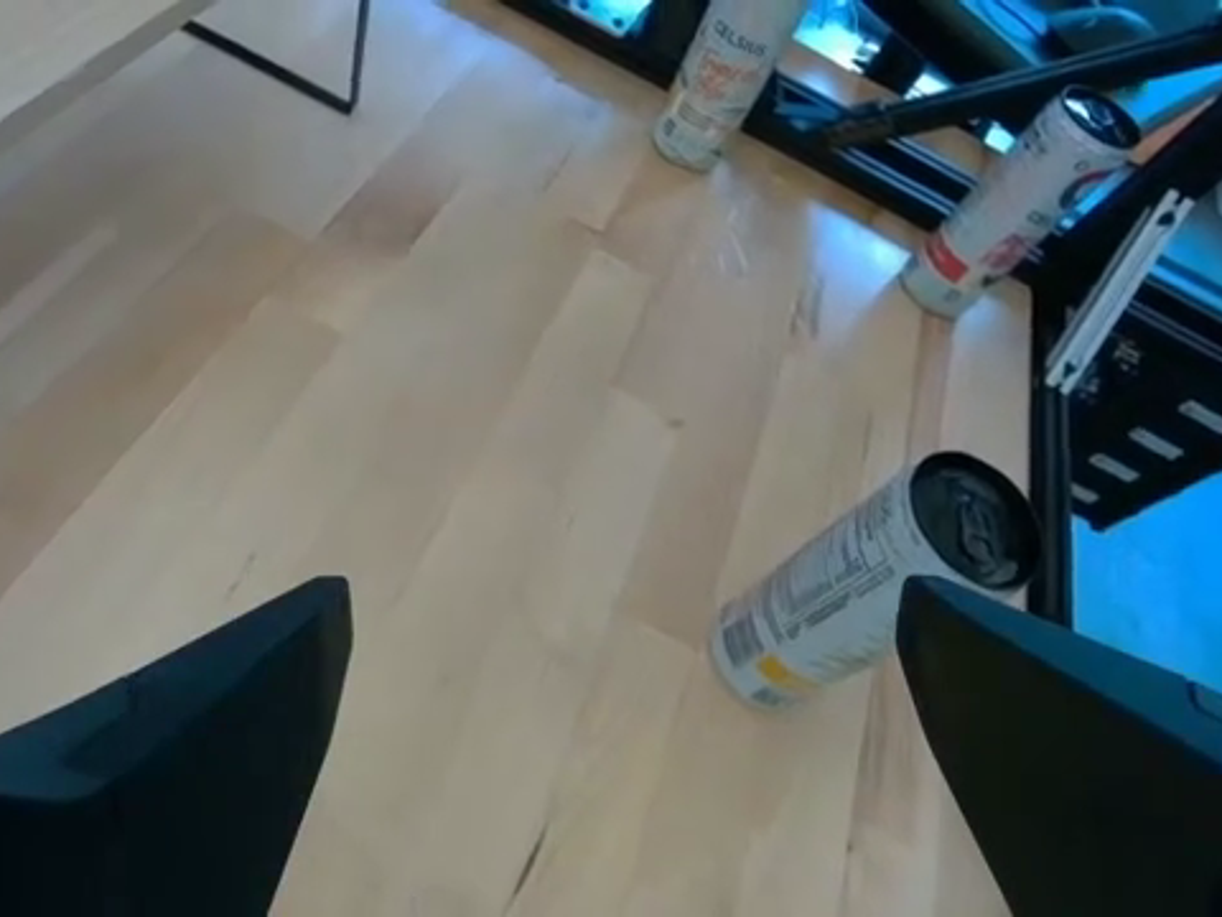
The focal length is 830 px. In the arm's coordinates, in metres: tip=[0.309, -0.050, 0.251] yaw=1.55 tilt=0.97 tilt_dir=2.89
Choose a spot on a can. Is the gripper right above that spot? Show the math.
Can: at (943, 523)
Spot straight below the gripper: (354, 869)
Gap right in the image: about 0.169 m
Gap up in the image: about 0.097 m
Image right, in the arm's axes = (cos(yaw), sin(yaw)) = (cos(1.55), sin(1.55)) = (0.021, 1.000)
Image up, in the arm's axes = (-sin(yaw), cos(yaw)) = (-1.000, 0.021)
Move = gap right * image right + gap up * image up = 0.169 * (0.021, 1.000) + 0.097 * (-1.000, 0.021) = (-0.093, 0.171) m
Target = tip + move = (0.309, -0.050) + (-0.093, 0.171) = (0.216, 0.121) m
Length of the move = sqrt((-0.093)^2 + 0.171^2) = 0.195 m
Lined up (within 0.02 m)? 0.195 >= 0.02, so no
